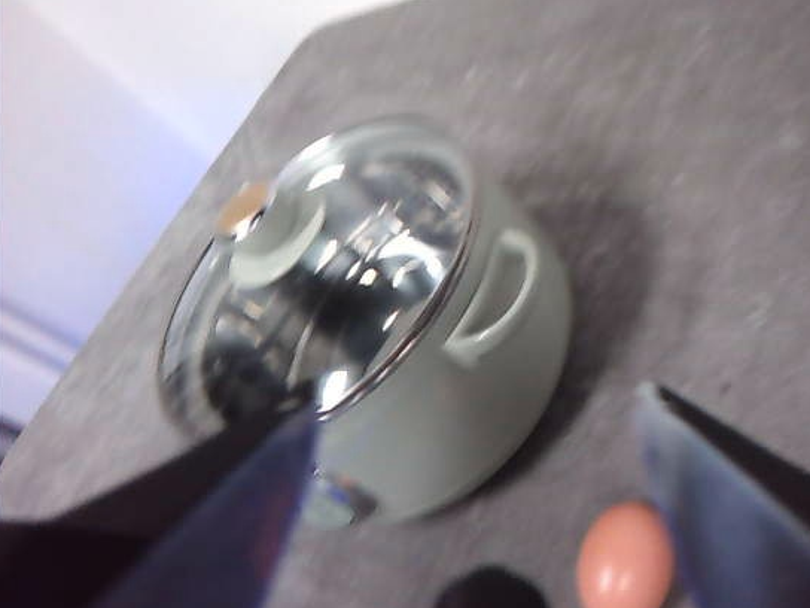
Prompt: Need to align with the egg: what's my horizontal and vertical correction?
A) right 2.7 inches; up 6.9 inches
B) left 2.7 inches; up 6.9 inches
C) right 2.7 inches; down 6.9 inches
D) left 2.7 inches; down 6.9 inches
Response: C

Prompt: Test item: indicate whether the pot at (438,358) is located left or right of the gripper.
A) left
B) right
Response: A

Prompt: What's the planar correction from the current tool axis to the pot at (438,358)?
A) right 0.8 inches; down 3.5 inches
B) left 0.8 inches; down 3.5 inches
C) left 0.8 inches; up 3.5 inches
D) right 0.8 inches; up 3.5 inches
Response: B

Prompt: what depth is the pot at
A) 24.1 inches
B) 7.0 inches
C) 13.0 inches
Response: C

